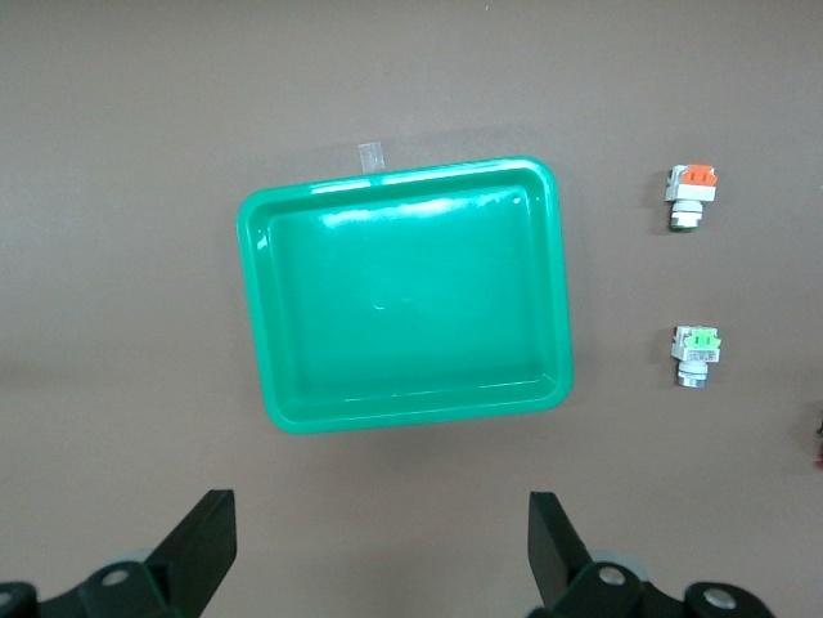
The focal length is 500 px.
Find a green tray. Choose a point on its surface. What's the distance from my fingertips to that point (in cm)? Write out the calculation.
Where the fingertips would meet: at (384, 503), depth ≈ 16.4 cm
Green tray: at (406, 290), depth ≈ 54.5 cm
Ahead = object depth - fingertip depth = 54.5 - 16.4 = 38.1 cm
Right of the fingertips ≈ 0.1 cm
Down from the fingertips ≈ -8.9 cm
Straight-line distance = √(ahead² + right² + down²) = √(38.1² + 0.1² + (-8.9)²) = 39.1 cm
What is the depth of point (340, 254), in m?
0.544
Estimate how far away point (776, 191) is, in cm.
51.5
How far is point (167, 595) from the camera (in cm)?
10.9
